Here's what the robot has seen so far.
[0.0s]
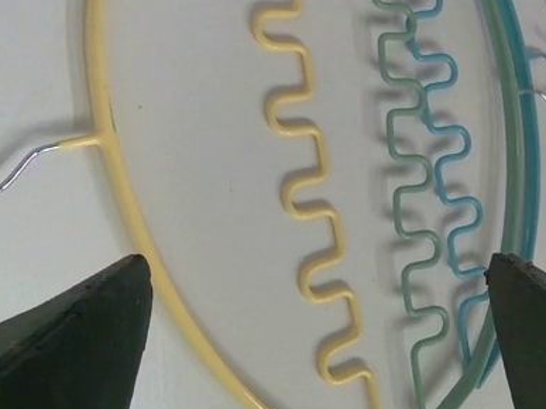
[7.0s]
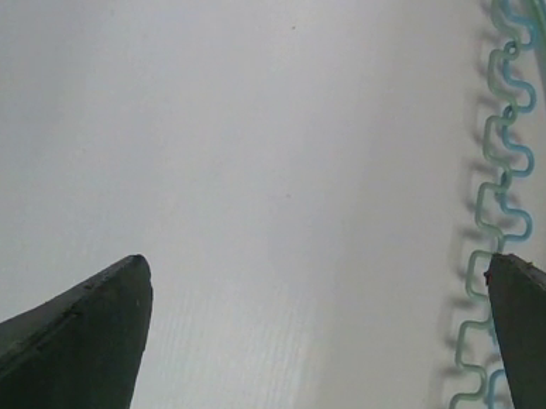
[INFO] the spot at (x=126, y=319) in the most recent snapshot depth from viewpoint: 13.3 cm
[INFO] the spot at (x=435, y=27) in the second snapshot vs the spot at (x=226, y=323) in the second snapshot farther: the spot at (x=435, y=27) in the second snapshot
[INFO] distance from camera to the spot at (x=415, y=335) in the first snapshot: 37.3 cm
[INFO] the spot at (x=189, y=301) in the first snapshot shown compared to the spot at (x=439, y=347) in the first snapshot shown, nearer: the spot at (x=189, y=301) in the first snapshot shown
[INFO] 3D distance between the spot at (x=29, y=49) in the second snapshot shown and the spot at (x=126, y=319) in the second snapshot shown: 16.5 cm
